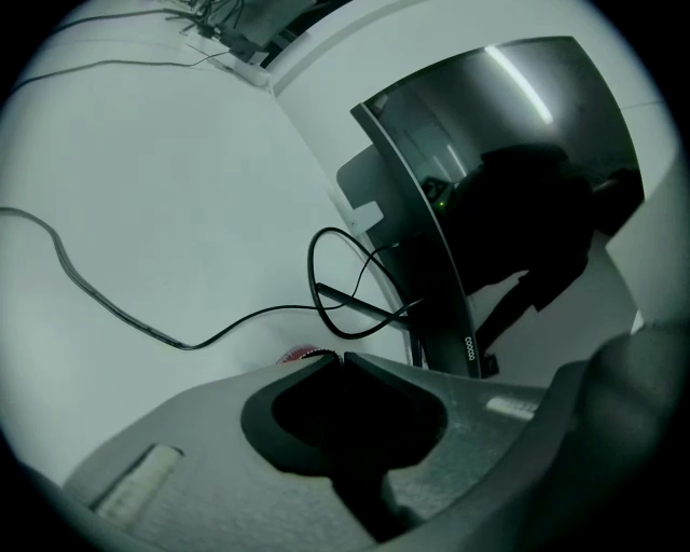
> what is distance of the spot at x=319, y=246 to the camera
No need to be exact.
18 centimeters.
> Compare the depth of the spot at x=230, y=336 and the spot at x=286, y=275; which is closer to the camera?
The spot at x=230, y=336.
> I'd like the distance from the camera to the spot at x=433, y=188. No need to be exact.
13 centimeters.
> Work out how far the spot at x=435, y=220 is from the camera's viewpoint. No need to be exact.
14 centimeters.
